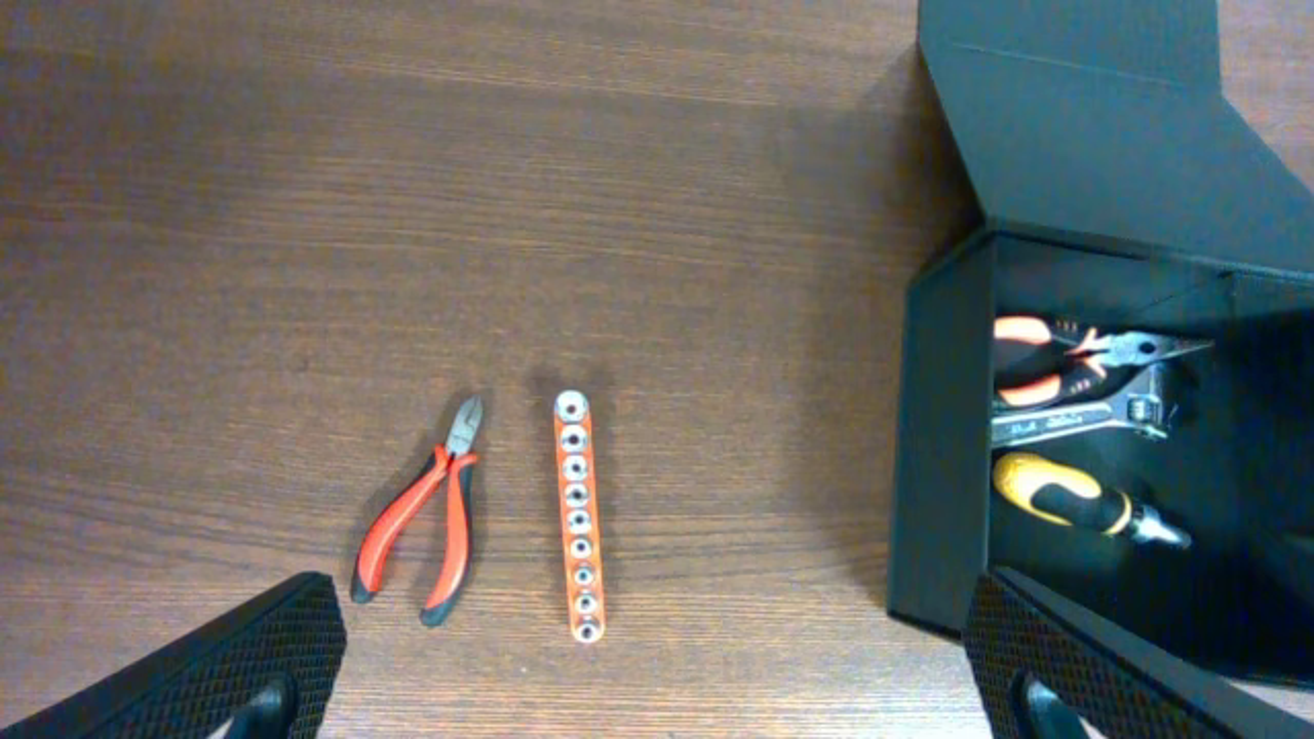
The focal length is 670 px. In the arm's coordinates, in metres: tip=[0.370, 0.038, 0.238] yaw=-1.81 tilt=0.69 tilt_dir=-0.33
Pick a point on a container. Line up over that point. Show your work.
Container: pixel (935, 452)
Going straight down, the gripper lands at: (621, 551)
Gap right in the picture ≈ 0.151 m
Gap up in the picture ≈ 0.048 m
Picture right, in the arm's axes = (cos(yaw), sin(yaw)) = (cos(-1.81), sin(-1.81)) = (-0.237, -0.972)
Picture up, in the arm's axes = (-sin(yaw), cos(yaw)) = (0.972, -0.237)
Move = gap right × picture right + gap up × picture up = 0.151 × (-0.237, -0.972) + 0.048 × (0.972, -0.237) = (0.011, -0.158) m
Goal = tip + move = (0.370, 0.038) + (0.011, -0.158) = (0.381, -0.120) m
Distance to move = √(0.011² + (-0.158)²) = 0.158 m
Already lined up (within 0.02 m)? 0.158 ≥ 0.02, so no
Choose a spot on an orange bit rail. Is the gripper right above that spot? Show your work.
Orange bit rail: pixel (580, 520)
Going straight down, the gripper lands at: (621, 551)
Gap right in the picture ≈ -0.020 m
Gap up in the picture ≈ 0.016 m
Picture right, in the arm's axes = (cos(yaw), sin(yaw)) = (cos(-1.81), sin(-1.81)) = (-0.237, -0.972)
Picture up, in the arm's axes = (-sin(yaw), cos(yaw)) = (0.972, -0.237)
Move = gap right × picture right + gap up × picture up = -0.020 × (-0.237, -0.972) + 0.016 × (0.972, -0.237) = (0.020, 0.016) m
Goal = tip + move = (0.370, 0.038) + (0.020, 0.016) = (0.390, 0.054) m
Distance to move = √(0.020² + 0.016²) = 0.026 m
Lined up (within 0.02 m)? 0.026 ≥ 0.02, so no
